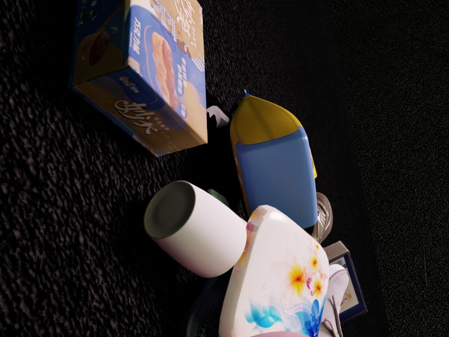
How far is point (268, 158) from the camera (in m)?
0.70
